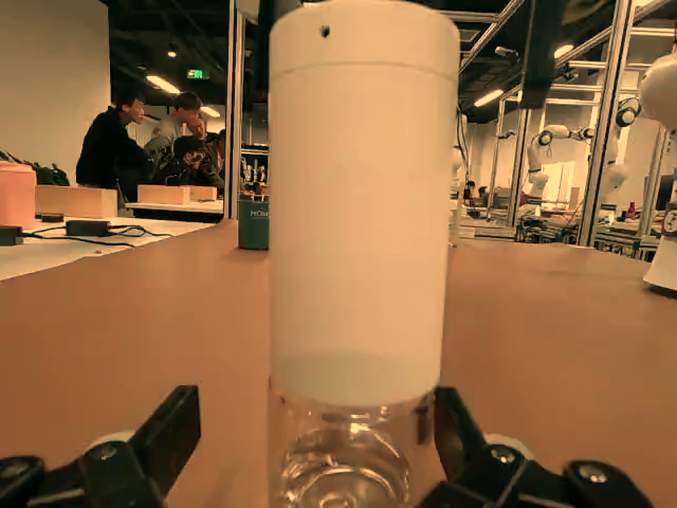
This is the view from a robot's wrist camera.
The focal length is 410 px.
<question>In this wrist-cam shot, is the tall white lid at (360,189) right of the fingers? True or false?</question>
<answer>True.</answer>
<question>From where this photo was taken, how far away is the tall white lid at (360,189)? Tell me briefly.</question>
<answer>Its depth is about 11.3 cm.</answer>
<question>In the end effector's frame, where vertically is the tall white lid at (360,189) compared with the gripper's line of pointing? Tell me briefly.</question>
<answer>You need 7.5 cm up.</answer>
